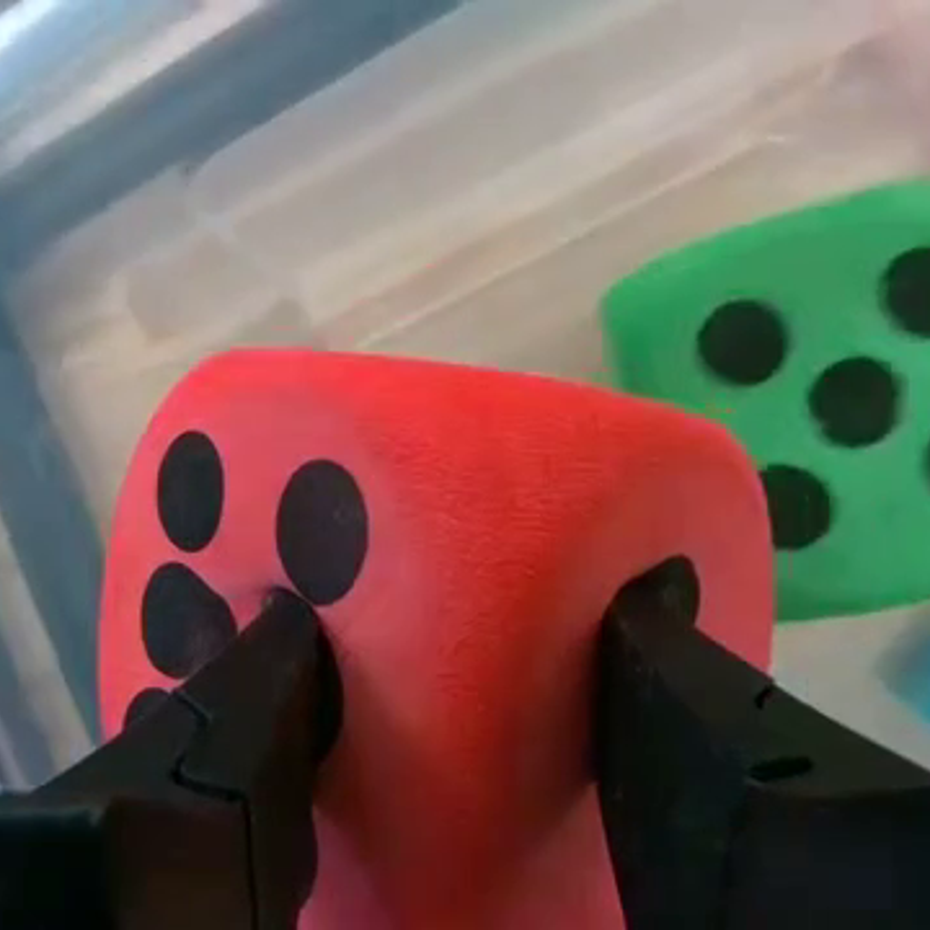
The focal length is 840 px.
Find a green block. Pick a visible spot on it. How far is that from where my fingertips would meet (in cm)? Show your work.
Where the fingertips would meet: pixel (438, 619), depth ~ 11.0 cm
Green block: pixel (851, 326), depth ~ 15.5 cm
Ahead = object depth - fingertip depth = 15.5 - 11.0 = 4.5 cm
Right of the fingertips ~ 8.1 cm
Down from the fingertips ~ -4.6 cm
Straight-line distance = sqrt(ahead**2 + right**2 + down**2) = sqrt(4.5**2 + 8.1**2 + (-4.6)**2) = 10.3 cm
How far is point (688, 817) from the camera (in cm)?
6.9
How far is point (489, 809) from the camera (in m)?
0.083
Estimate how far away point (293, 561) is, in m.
0.097
